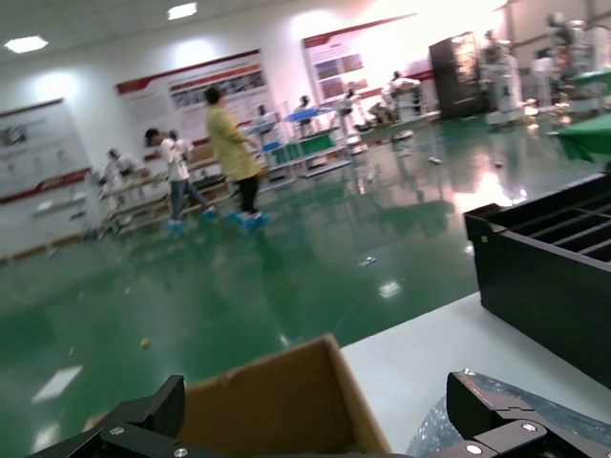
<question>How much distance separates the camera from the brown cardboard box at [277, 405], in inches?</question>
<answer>It's 14.8 inches away.</answer>
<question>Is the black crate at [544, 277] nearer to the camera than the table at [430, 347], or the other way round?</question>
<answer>The black crate is the nearer one.</answer>
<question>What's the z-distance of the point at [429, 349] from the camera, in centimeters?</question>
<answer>That's 54.6 centimeters.</answer>
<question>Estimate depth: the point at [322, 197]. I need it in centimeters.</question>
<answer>Approximately 487.8 centimeters.</answer>
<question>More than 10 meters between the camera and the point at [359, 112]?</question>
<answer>no</answer>
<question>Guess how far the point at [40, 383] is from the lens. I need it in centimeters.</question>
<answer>238.9 centimeters or so.</answer>
